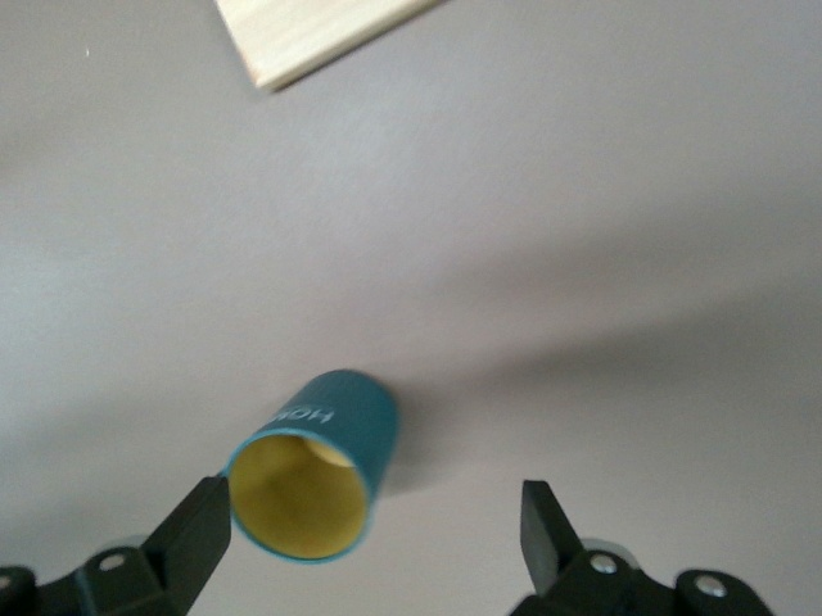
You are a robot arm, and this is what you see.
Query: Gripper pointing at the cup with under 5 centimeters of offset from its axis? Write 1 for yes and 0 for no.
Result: 0
